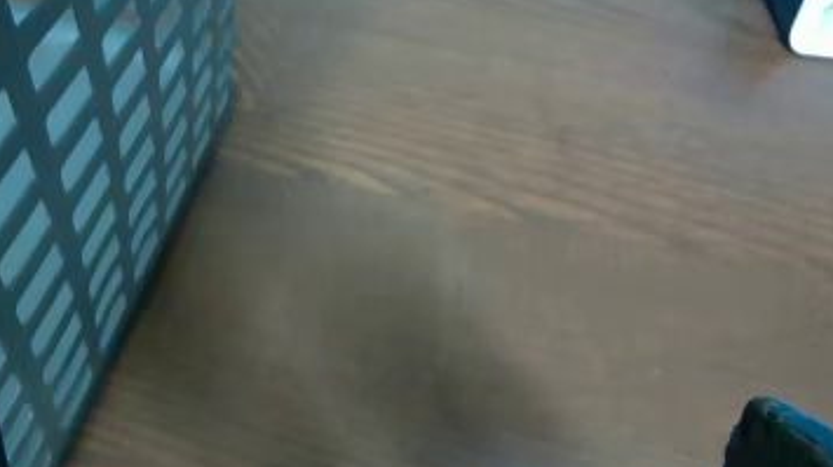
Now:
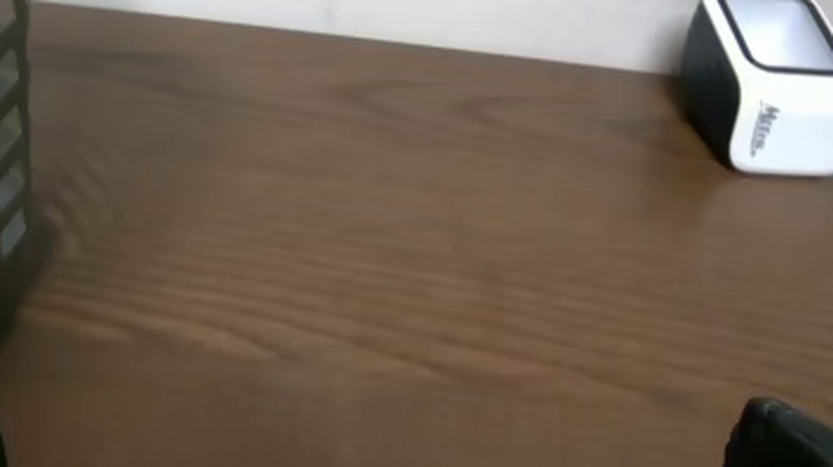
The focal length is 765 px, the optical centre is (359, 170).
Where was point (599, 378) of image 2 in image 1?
[635, 226]
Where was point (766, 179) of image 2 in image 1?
[822, 62]
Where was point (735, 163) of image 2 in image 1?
[794, 48]
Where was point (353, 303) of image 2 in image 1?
[456, 156]
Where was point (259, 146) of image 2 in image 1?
[385, 15]
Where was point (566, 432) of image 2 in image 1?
[603, 263]
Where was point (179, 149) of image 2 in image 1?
[321, 16]
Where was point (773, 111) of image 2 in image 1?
out of view
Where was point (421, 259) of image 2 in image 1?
[510, 122]
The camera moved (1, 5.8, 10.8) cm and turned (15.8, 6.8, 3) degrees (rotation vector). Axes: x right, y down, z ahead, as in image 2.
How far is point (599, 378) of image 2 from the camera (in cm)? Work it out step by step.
Same point in image 1: (635, 226)
Lens distortion: small
Without the rotation = (635, 226) rotated by (-15.8, -6.8, -3) degrees = (556, 429)
Parallax in y = 429 - 378 = 51 px
Pixels from centre = 429 - 170 = 259 px
Depth = (focal length * move down - pixels from centre * move ahead) / parallax = (765 * 5.8 - 259 * 10.8) / 51 = (4437 - 2797.2) / 51 = 1639.8 / 51 = 32.2 cm
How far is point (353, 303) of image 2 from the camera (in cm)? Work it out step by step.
Same point in image 1: (456, 156)
Lens distortion: small
Without the rotation = (456, 156) rotated by (-15.8, -6.8, -3) degrees = (371, 368)
Parallax in y = 368 - 303 = 65 px
Pixels from centre = 368 - 170 = 198 px
Depth = (focal length * move down - pixels from centre * move ahead) / parallax = (765 * 5.8 - 198 * 10.8) / 65 = (4437 - 2138.4) / 65 = 2298.6 / 65 = 35.4 cm
